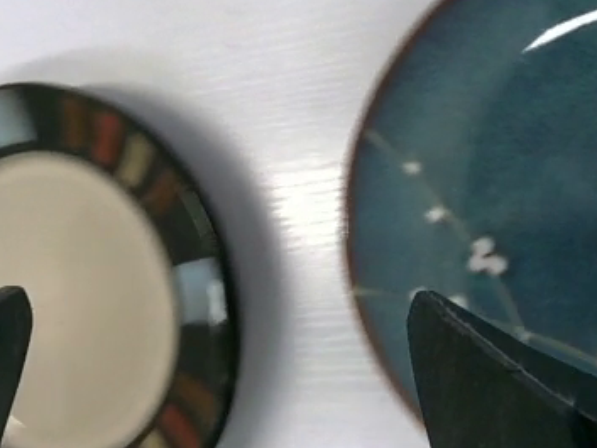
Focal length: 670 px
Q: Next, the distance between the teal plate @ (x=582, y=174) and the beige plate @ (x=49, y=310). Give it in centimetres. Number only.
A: 25.1
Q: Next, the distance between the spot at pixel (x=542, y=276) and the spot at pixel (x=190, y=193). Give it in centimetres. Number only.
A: 14.3
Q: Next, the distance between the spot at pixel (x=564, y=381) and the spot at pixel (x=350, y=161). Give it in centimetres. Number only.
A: 16.5
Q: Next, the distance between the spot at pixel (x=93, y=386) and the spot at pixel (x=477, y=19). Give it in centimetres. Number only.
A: 24.0
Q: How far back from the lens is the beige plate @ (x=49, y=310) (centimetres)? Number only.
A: 32.9
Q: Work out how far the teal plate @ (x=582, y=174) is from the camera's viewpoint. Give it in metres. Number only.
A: 0.251
